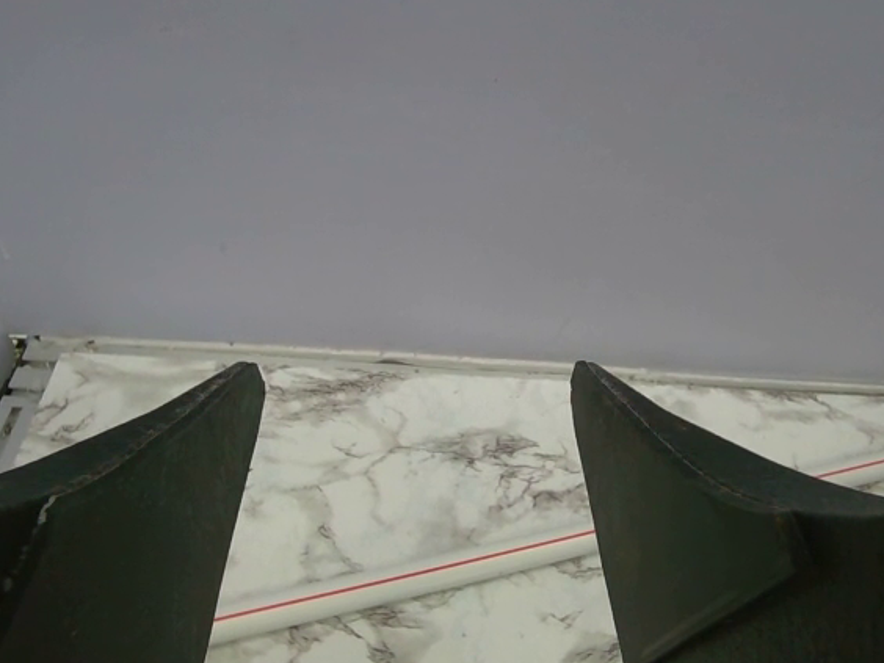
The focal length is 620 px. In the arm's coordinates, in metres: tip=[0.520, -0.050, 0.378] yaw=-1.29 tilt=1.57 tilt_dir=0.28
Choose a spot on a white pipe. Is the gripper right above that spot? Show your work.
White pipe: pixel (318, 601)
Going straight down, the gripper lands at: (352, 657)
Error right in the picture ≈ -0.028 m
Error up in the picture ≈ 0.034 m
Picture right, in the arm's axes = (cos(yaw), sin(yaw)) = (cos(-1.29), sin(-1.29)) = (0.277, -0.961)
Picture up, in the arm's axes = (-sin(yaw), cos(yaw)) = (0.961, 0.277)
Move = error right × picture right + error up × picture up = -0.028 × (0.277, -0.961) + 0.034 × (0.961, 0.277) = (0.025, 0.036) m
Goal = tip + move = (0.520, -0.050) + (0.025, 0.036) = (0.545, -0.014) m
Distance to move = √(0.025² + 0.036²) = 0.044 m
Lined up (within 0.02 m)? 0.044 ≥ 0.02, so no
